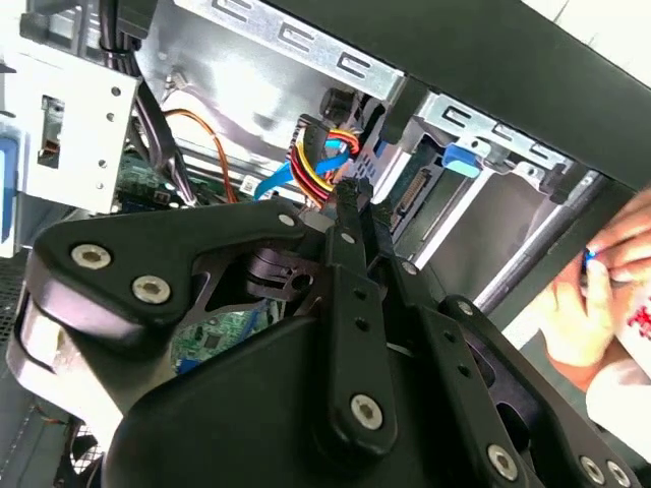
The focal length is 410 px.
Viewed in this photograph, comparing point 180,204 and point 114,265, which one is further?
point 180,204

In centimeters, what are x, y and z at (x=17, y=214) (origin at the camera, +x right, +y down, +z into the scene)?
(-12.9, -1.2, 16.9)

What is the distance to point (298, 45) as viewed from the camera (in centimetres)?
13.5

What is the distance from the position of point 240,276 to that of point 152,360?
4.0 centimetres

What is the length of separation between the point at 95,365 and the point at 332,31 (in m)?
0.120

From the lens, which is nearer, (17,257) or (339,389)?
(339,389)

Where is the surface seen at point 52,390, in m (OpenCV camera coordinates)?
(-0.050, 0.028, 0.074)

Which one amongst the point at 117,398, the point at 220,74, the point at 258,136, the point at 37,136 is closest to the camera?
the point at 117,398

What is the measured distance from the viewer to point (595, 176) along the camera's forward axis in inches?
7.31

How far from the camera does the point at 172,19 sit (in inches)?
10.52

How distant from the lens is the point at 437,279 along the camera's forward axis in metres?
0.299

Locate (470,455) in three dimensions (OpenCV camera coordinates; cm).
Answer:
(2.4, 3.4, 6.4)

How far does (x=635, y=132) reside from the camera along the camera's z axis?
0.170 m

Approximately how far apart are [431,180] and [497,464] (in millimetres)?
146

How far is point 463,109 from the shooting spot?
156 mm

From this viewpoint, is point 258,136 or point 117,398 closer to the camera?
point 117,398

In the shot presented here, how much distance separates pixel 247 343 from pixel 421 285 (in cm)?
6.5

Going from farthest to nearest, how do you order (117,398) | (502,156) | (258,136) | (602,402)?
(602,402) → (258,136) → (502,156) → (117,398)

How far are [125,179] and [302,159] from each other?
194 millimetres

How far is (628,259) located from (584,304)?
2.60 inches

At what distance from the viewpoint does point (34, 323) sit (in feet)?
0.229

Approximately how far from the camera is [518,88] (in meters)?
0.153

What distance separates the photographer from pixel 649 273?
1.250ft
